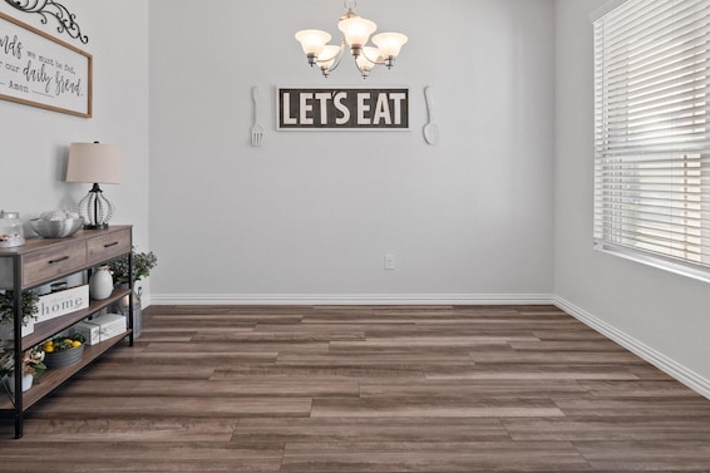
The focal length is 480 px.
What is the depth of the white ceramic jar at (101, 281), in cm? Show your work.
Edges: (101, 265), (101, 300)
Actual size ~ 20.8 cm
Apparent size = 300 - 265 = 35 px
Depth = focal length * actual size / apparent size = 480 * 20.8 / 35 = 285.3 cm
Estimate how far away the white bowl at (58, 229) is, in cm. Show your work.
Edges: (29, 226), (82, 225)
Actual size ~ 27.2 cm
Apparent size = sqrt((82 - 29)**2 + (226 - 225)**2) = 53 px
Depth = focal length * actual size / apparent size = 480 * 27.2 / 53 = 246.3 cm
